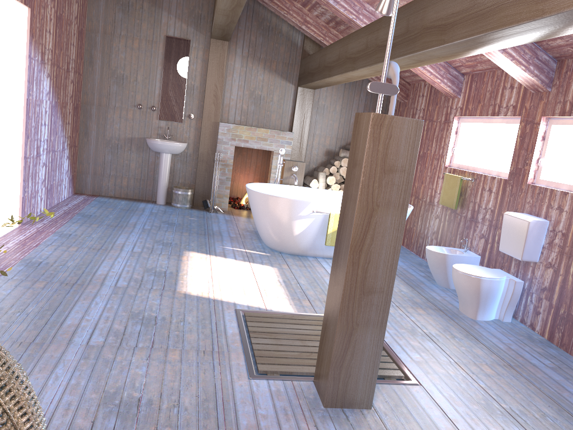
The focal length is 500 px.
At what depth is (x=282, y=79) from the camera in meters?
7.52

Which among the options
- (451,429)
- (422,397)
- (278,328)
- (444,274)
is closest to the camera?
(451,429)

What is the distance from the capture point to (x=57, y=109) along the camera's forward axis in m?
5.99

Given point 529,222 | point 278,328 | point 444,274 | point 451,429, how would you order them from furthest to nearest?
point 444,274 > point 529,222 > point 278,328 > point 451,429

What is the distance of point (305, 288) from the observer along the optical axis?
14.4 ft

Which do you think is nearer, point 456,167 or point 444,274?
point 444,274

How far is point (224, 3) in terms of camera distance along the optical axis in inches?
192

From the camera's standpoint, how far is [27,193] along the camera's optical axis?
5244 millimetres

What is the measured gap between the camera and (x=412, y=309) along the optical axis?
4.20 m

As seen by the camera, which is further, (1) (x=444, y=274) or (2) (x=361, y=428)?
(1) (x=444, y=274)

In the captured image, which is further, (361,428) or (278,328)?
(278,328)

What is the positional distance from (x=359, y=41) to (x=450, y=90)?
1497 mm

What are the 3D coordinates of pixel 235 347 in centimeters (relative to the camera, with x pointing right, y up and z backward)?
(-31, -81, -304)

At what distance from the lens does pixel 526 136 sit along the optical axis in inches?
175

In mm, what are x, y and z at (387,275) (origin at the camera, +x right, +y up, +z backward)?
(493, -297, -2425)

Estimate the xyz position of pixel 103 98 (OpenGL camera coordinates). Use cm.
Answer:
(-263, 168, -713)

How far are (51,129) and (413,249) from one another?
4.70m

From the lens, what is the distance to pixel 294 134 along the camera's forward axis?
7.61 metres

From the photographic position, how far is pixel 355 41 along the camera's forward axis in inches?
191

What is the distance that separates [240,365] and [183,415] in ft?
1.92

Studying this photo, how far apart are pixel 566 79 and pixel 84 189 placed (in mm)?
6244

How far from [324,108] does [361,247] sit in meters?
5.64

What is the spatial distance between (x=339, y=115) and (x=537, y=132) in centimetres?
382
